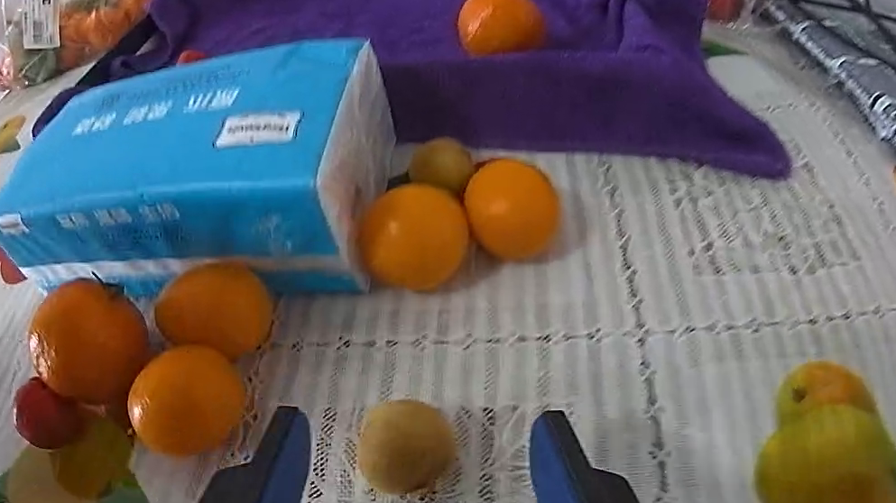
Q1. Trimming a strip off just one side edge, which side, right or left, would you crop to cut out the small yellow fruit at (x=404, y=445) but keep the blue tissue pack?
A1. Right.

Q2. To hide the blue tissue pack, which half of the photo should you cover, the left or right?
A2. Left.

